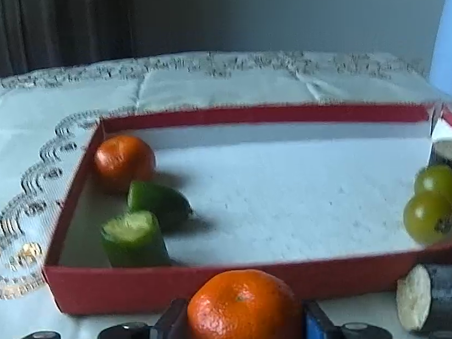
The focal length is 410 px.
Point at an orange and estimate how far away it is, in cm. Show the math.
Position in the image: (244, 317)
Opposite edges: (190, 330), (300, 324)
Span in the image = √((300 − 190)² + (330 − 324)²) = 110 px
Physical span ≈ 3.6 cm
Distance from the camera = focal length × physical span ÷ span in the image = 410 × 3.6 ÷ 110 = 13.4 cm
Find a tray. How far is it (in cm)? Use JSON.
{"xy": [299, 193], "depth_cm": 29.4}
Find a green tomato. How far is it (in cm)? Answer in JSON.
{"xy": [429, 218], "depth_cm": 23.1}
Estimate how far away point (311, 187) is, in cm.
30.0
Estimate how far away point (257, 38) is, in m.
1.18
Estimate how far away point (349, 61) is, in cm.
62.5
